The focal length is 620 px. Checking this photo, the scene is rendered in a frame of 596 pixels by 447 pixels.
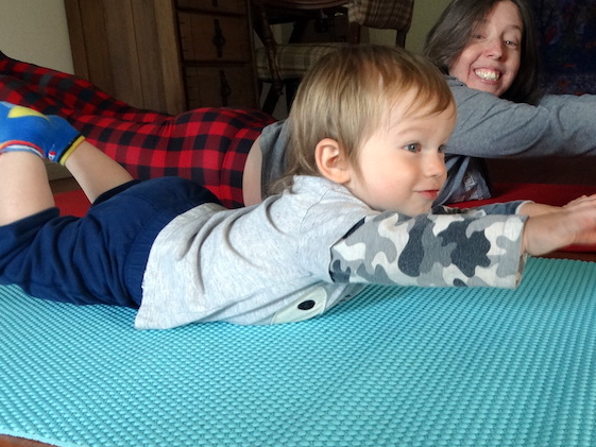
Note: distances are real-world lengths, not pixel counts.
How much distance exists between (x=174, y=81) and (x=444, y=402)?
73.2 inches

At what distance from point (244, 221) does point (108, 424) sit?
29cm

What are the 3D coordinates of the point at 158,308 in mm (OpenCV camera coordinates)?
(-175, 108, 815)

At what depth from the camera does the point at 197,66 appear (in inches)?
90.4

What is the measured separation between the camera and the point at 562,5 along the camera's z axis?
3329 mm

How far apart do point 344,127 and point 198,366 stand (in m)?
0.32

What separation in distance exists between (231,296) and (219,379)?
0.14 metres

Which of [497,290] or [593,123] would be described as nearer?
[497,290]

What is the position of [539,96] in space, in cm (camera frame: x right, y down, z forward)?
(61, -33, 151)

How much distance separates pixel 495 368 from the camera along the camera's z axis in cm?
63

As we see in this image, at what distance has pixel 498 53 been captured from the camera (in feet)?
4.42

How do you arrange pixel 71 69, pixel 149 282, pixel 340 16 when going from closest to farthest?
pixel 149 282 → pixel 71 69 → pixel 340 16

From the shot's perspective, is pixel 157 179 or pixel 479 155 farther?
pixel 479 155

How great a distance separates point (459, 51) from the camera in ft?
4.55

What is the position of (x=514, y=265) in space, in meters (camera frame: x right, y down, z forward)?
(0.20, 0.04, 0.56)

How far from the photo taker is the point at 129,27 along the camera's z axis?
2260mm

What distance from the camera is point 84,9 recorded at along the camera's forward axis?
2.32 meters

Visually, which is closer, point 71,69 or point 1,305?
point 1,305

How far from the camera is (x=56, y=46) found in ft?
7.61

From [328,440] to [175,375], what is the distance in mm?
218

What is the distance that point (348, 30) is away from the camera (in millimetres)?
2597

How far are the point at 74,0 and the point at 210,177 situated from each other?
1300 mm

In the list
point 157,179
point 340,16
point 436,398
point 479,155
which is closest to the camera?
point 436,398
